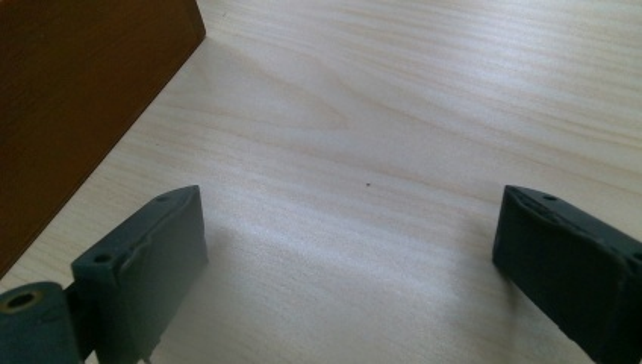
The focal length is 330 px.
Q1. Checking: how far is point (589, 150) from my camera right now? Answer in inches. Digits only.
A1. 5

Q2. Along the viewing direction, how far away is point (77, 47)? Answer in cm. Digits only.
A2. 11

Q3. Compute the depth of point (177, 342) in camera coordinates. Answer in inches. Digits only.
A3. 3

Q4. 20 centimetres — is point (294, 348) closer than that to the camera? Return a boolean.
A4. True

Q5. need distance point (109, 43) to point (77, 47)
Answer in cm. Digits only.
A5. 1

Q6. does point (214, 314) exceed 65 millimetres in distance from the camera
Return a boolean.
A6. True

